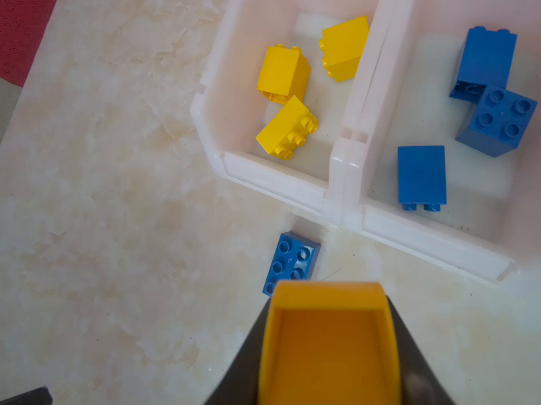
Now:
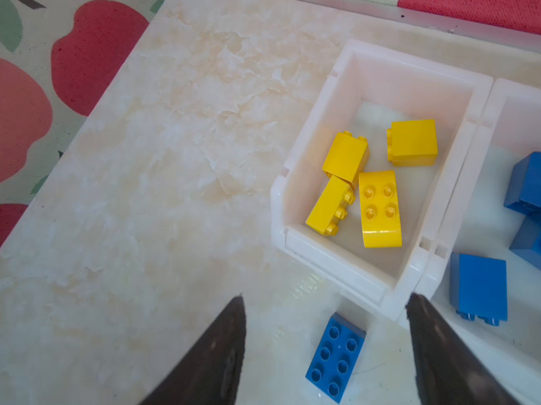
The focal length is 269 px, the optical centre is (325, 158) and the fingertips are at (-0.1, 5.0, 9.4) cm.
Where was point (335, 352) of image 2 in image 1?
[287, 265]
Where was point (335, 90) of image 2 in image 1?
out of view
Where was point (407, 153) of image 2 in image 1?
[342, 60]
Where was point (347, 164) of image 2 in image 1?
[280, 77]
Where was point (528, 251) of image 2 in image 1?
[468, 134]
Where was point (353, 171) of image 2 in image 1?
[287, 84]
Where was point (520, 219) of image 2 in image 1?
[466, 107]
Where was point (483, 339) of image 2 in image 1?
[424, 225]
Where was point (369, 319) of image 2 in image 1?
[322, 232]
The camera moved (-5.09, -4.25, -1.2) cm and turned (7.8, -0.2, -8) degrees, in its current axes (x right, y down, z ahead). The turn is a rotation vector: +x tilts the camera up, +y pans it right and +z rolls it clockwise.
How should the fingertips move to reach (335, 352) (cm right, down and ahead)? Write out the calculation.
In image 1: (287, 265)
Lens distortion: small
With the camera's turn undone = (287, 265) rotated by (-7.8, 0.2, 8) degrees = (267, 303)
Disparity in x = 267 − 335 = -68 px
Pixels from centre = 267 − 325 = -58 px
Depth = (focal length × move right − pixels from centre × move ahead) / disparity = (269 × (-5.09) − (-58) × (-1.2)) / (-68) = (-1369.21 − 69.6) / (-68) = -1438.81 / (-68) = 21.2 cm
Right of the camera ≈ 0.7 cm
Down from the camera ≈ 14.5 cm
From the fingertips = (right, down, depth) − fingertips = (0.7, 14.5, 21.2) − (-0.1, 5.0, 9.4) = (0.8, 9.5, 11.8) cm
If I closed now, would that point be between the fingertips? no
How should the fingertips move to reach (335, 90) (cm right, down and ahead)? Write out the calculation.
In image 1: out of view, so can't triangulate
Depth ≈ 22.6 cm
Right of the camera ≈ 0.8 cm
Down from the camera ≈ -5.3 cm
From the fingertips = (right, down, depth) − fingertips = (0.8, -5.3, 22.6) − (-0.1, 5.0, 9.4) = (0.9, -10.3, 13.2) cm
If I closed now, would that point be between the fingertips? no
